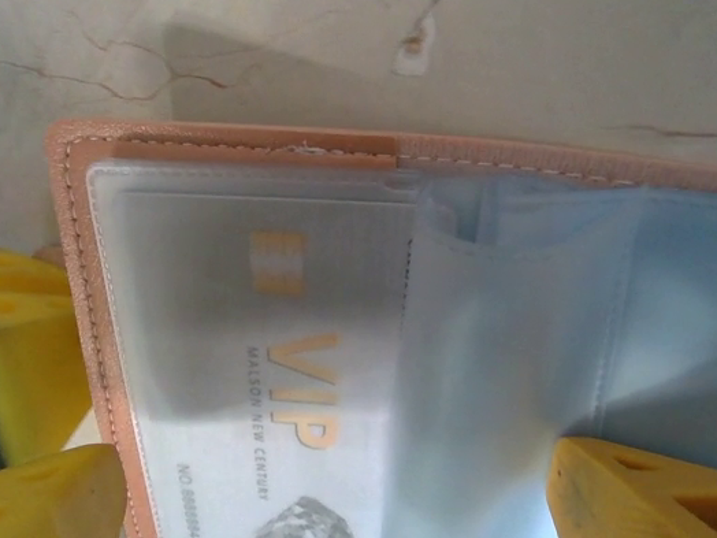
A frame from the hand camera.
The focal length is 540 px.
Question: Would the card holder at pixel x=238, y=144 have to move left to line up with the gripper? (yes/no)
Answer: no

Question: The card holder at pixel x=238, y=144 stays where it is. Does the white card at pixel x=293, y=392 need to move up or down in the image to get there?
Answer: up

